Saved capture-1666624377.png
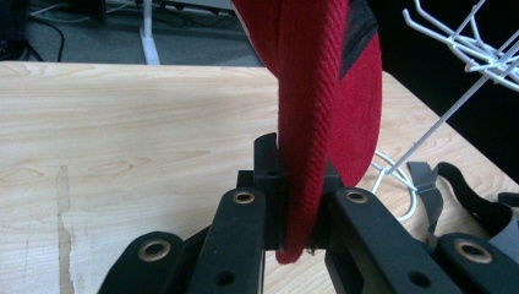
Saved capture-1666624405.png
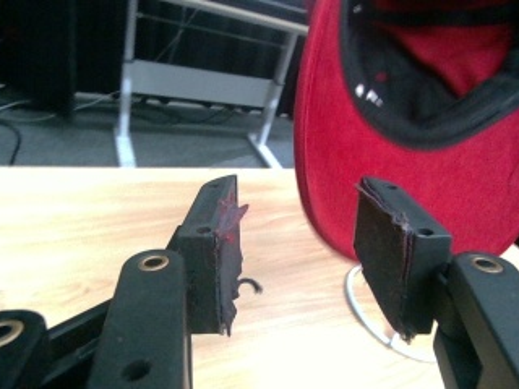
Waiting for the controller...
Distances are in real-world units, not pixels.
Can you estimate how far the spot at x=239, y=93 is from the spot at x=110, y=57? 27.6 in
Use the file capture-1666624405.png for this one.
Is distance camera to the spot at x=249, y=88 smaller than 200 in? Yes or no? yes
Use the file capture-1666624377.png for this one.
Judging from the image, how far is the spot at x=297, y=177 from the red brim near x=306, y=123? 0.7 in
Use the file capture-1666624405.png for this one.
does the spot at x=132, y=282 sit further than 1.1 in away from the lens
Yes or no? yes
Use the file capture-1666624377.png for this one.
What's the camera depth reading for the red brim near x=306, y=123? 2.9 in
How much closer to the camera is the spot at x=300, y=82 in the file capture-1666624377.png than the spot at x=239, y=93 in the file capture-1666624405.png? 67.8 in
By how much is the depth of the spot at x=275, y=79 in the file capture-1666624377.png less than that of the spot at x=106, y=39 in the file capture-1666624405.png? 50.3 in
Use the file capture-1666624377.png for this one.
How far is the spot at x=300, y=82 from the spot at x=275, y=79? 17.8 in
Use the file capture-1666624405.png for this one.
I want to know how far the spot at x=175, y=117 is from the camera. 81.3 in
